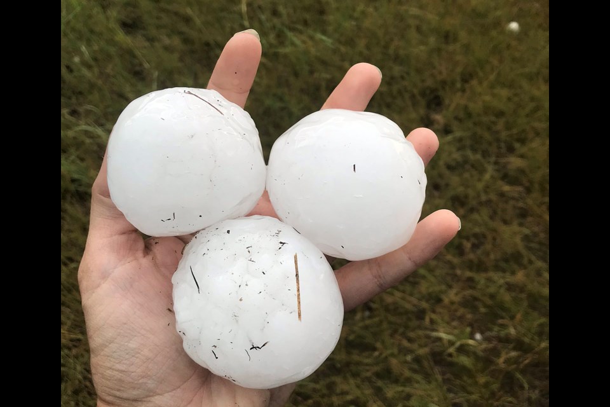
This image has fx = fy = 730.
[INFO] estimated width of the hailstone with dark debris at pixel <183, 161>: 0.057 m.
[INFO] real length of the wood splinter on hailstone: 0.024 m.
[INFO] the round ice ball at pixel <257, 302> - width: 0.065 m.
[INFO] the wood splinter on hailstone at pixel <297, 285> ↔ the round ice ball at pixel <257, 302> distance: 0.016 m.
